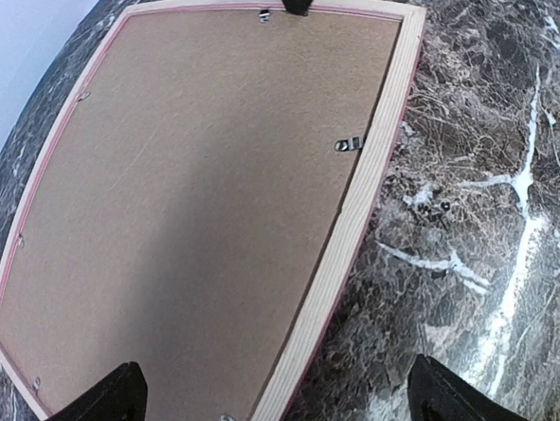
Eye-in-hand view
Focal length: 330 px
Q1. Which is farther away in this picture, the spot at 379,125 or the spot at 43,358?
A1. The spot at 43,358.

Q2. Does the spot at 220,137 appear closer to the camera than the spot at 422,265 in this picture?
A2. No.

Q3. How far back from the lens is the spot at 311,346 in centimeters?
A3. 17.3 cm.

